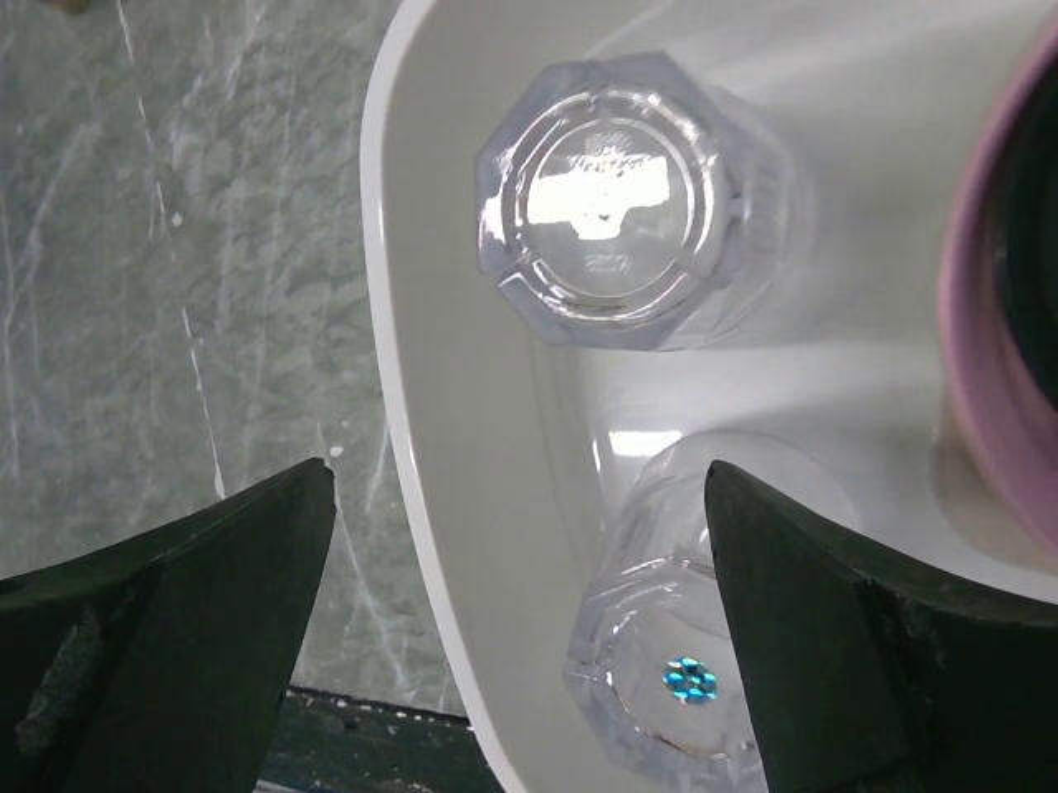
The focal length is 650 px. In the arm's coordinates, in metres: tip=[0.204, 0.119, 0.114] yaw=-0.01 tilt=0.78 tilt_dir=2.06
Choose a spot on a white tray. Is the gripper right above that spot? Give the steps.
White tray: at (516, 471)
Where the gripper would land: (649, 391)
Gap right in the picture ≈ -0.038 m
Gap up in the picture ≈ -0.025 m
Picture right, in the arm's axes = (cos(yaw), sin(yaw)) = (cos(-0.01), sin(-0.01)) = (1.000, -0.010)
Picture up, in the arm's axes = (-sin(yaw), cos(yaw)) = (0.010, 1.000)
Move = gap right * picture right + gap up * picture up = -0.038 * (1.000, -0.010) + (-0.025) * (0.010, 1.000) = (-0.038, -0.025) m
Goal = tip + move = (0.204, 0.119) + (-0.038, -0.025) = (0.166, 0.094) m
Distance to move = sqrt((-0.038)^2 + (-0.025)^2) = 0.045 m
Lined up (within 0.02 m)? 0.045 >= 0.02, so no
